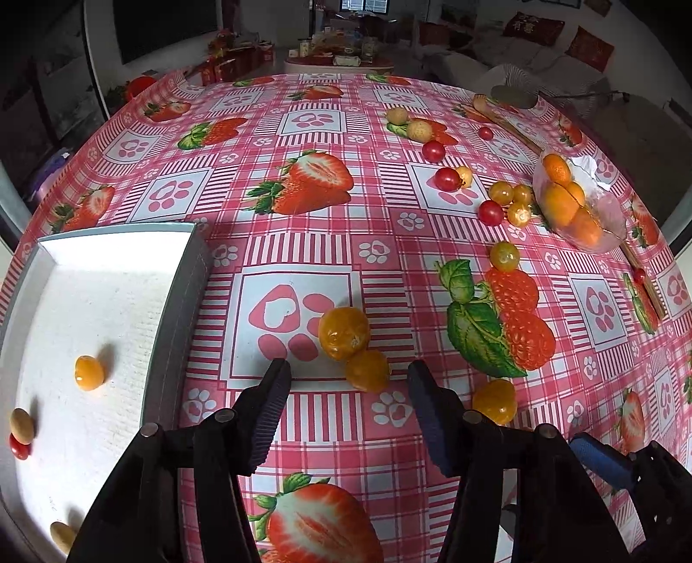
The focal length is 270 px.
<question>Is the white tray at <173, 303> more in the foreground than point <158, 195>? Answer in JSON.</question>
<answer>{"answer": true}</answer>
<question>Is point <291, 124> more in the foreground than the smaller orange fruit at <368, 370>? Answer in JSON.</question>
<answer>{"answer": false}</answer>
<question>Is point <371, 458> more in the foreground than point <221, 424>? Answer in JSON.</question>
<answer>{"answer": false}</answer>
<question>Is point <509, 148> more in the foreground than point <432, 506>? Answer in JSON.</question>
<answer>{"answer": false}</answer>
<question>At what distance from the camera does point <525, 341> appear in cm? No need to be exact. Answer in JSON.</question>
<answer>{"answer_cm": 14}</answer>
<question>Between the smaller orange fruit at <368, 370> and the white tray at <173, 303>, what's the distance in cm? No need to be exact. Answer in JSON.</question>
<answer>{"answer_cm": 10}</answer>
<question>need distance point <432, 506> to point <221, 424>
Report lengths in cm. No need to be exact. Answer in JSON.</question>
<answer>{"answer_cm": 10}</answer>
